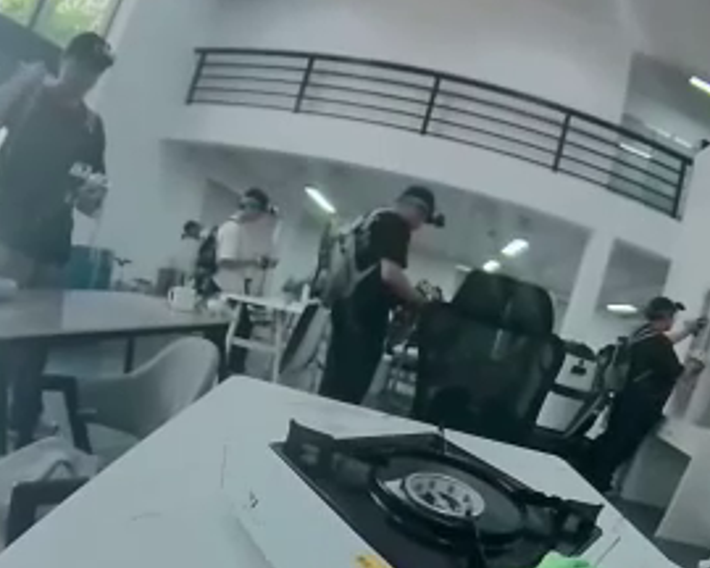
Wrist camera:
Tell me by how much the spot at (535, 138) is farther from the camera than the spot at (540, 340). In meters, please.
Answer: Roughly 2.97 m
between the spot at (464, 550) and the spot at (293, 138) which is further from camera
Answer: The spot at (293, 138)
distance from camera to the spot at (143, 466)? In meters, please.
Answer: Roughly 0.35 m
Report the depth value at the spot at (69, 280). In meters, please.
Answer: Roughly 2.95 m
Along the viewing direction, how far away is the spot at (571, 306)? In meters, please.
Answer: Roughly 3.90 m
